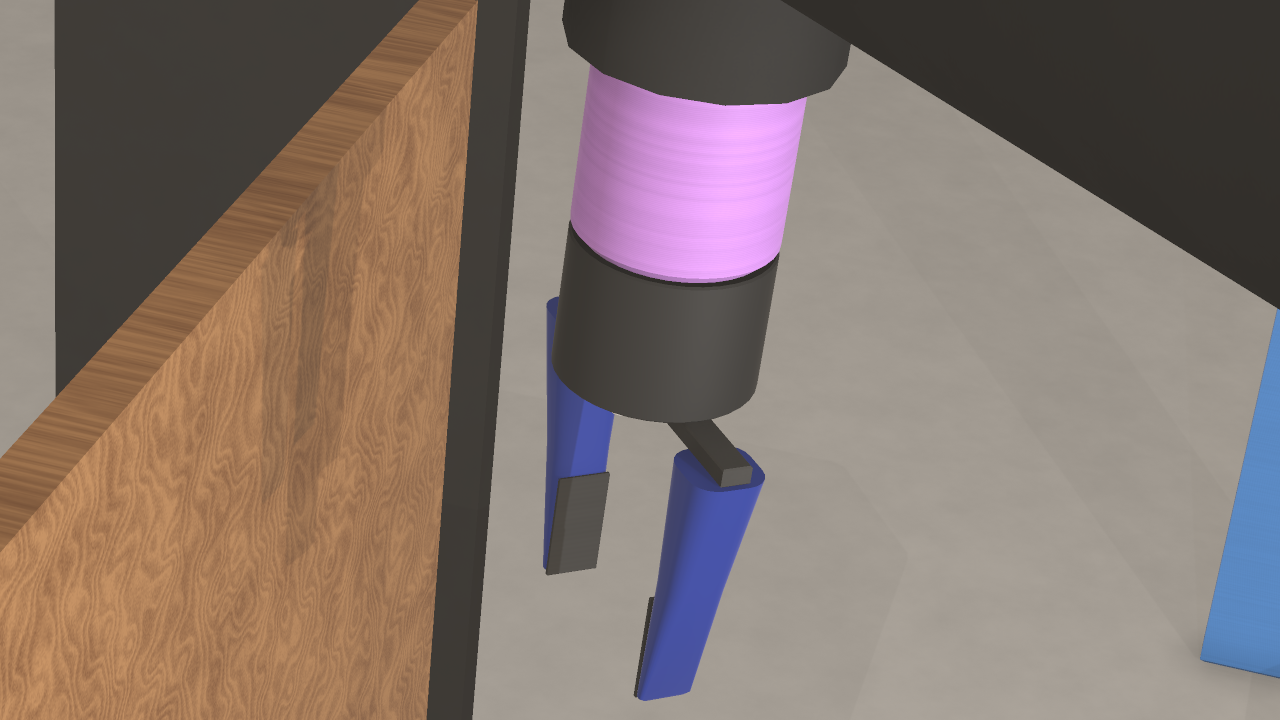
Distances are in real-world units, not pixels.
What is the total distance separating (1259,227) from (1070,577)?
2.420 meters

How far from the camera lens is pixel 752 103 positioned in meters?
0.797

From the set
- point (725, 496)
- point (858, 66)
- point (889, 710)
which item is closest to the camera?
point (725, 496)

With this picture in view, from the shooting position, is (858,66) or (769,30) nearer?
(769,30)

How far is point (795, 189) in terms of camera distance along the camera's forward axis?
344.8 cm

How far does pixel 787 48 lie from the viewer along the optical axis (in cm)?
79.2

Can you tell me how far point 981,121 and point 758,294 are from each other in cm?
30.9

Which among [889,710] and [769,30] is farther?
[889,710]

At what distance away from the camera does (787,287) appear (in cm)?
323.8

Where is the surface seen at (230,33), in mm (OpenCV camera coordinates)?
(-288, -230, 2135)

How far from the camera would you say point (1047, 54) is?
469 millimetres

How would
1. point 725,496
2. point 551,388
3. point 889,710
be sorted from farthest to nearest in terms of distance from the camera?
point 889,710, point 551,388, point 725,496

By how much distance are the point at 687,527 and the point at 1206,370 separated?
2.386 meters

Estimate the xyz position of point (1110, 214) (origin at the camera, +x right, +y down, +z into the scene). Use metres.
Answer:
(0.538, -0.166, 3.468)

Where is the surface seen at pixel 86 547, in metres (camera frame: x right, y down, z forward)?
(-0.155, 0.052, 0.848)

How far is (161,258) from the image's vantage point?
2237mm

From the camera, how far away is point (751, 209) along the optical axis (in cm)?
82.6

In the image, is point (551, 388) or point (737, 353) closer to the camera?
point (737, 353)

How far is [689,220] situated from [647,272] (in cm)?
2.0

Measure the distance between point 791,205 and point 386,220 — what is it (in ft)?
7.722

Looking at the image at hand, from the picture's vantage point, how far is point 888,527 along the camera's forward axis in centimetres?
283.6

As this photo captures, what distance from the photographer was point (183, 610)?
37.17 inches

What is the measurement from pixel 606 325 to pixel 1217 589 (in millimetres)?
1888
